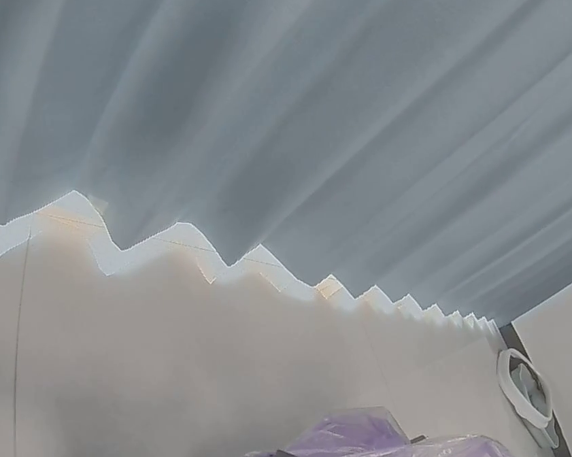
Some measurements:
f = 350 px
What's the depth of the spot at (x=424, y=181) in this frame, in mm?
611 millimeters.
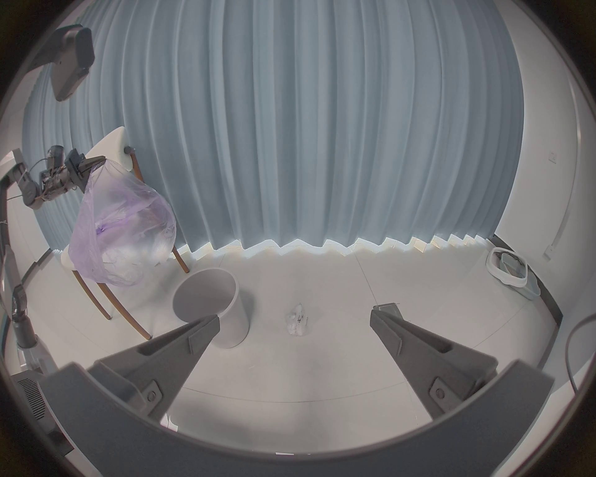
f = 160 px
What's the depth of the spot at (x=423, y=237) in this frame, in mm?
856 millimeters.
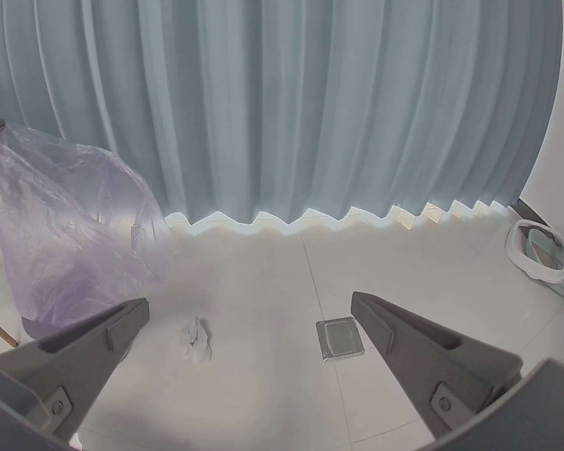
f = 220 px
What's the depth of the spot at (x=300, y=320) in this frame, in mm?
582 millimeters.
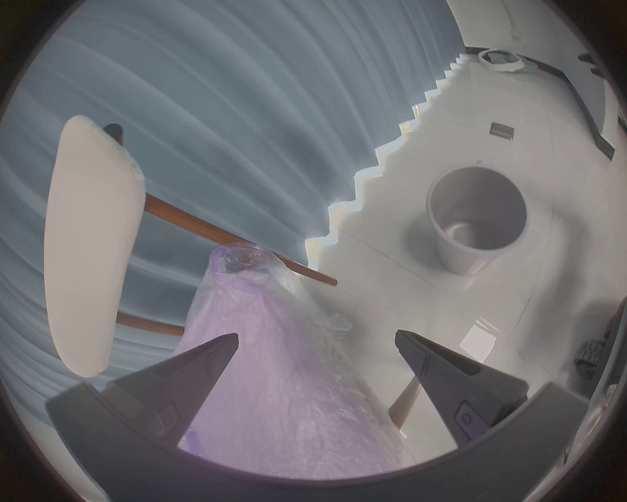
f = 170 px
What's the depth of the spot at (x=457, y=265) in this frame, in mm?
335 millimeters.
